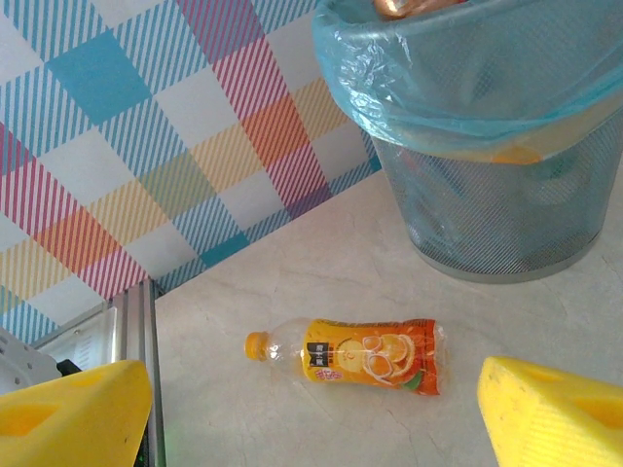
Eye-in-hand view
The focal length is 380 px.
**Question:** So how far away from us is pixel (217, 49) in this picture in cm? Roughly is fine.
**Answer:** 51

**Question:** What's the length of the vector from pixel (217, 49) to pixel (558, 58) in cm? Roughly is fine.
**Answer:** 42

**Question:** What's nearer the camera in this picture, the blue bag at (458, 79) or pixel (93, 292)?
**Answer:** blue bag at (458, 79)

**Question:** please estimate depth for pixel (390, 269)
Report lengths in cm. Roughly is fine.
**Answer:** 47

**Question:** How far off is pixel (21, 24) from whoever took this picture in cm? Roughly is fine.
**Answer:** 43

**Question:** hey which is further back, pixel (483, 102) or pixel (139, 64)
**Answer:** pixel (139, 64)

